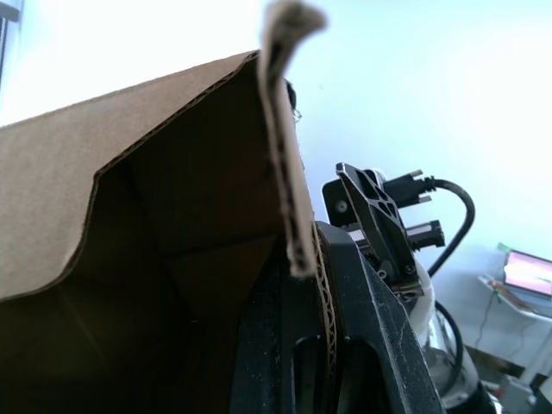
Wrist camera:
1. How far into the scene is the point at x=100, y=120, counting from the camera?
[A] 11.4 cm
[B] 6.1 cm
[B]
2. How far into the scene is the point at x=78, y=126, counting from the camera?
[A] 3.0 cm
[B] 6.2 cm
[B]
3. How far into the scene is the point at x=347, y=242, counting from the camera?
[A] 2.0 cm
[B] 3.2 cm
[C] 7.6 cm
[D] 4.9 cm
[C]
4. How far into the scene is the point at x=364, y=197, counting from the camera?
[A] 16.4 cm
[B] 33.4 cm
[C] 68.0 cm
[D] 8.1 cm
[A]
